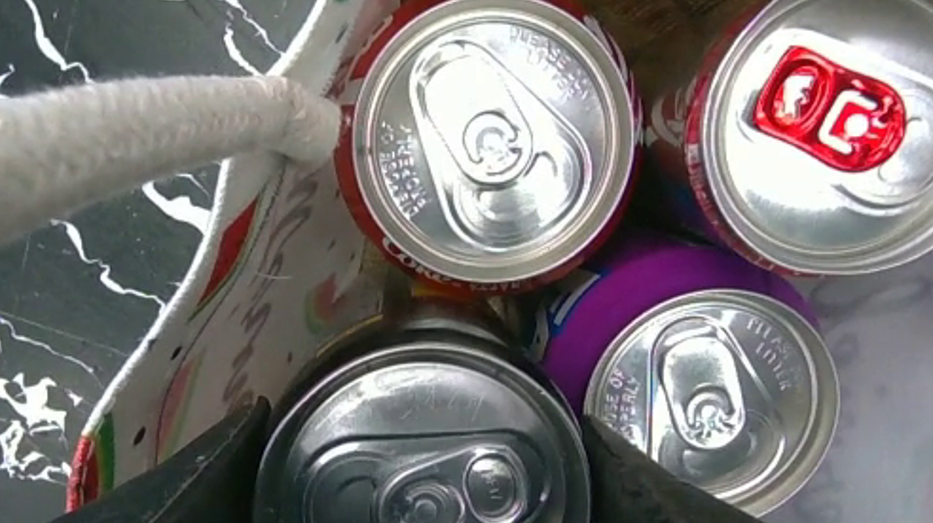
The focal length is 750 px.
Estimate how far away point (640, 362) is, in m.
0.15
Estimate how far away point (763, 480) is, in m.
0.16
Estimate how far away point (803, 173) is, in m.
0.12
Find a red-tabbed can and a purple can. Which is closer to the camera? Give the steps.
Red-tabbed can: at (844, 107), depth ≈ 12.0 cm
Purple can: at (702, 385), depth ≈ 15.0 cm
Depths: 12.0 < 15.0
Closer to the camera: red-tabbed can
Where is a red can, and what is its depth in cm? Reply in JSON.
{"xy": [493, 127], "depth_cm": 13.9}
